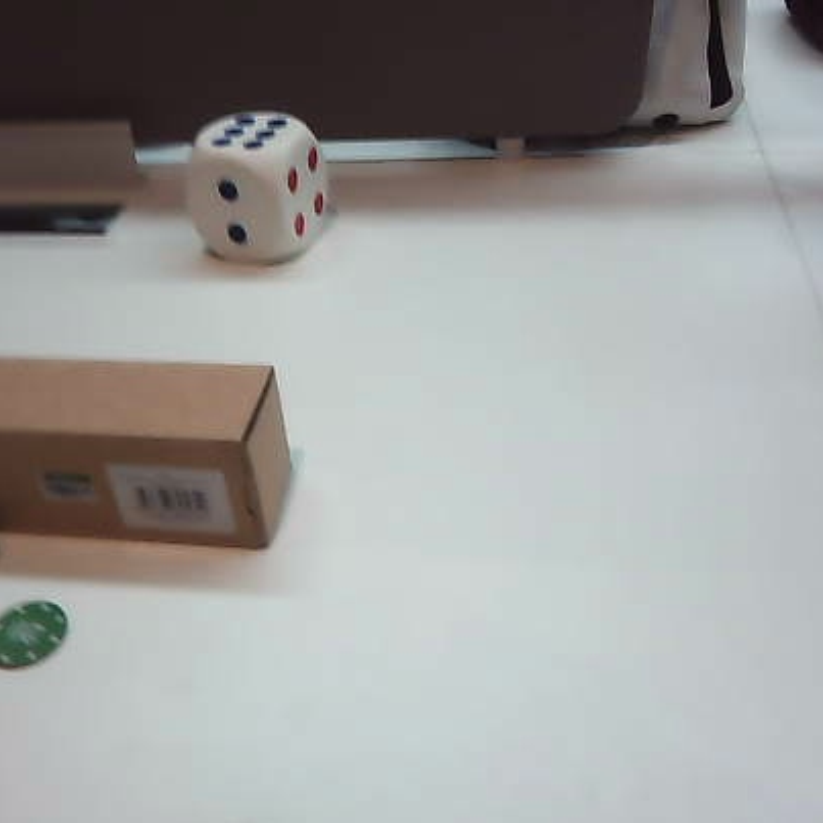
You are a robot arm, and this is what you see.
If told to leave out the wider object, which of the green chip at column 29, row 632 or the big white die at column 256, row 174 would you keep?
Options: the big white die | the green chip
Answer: the green chip
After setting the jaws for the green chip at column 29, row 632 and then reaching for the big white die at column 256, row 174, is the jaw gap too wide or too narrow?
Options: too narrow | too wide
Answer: too narrow
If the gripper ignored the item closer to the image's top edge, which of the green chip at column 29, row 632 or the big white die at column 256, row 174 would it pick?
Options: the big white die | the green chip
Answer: the green chip
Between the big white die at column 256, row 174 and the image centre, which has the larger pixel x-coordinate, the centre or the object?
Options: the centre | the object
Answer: the centre
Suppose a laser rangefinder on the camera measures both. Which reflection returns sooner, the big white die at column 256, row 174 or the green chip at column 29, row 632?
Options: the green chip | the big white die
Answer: the green chip
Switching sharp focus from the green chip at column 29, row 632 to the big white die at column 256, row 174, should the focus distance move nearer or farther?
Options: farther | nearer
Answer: farther
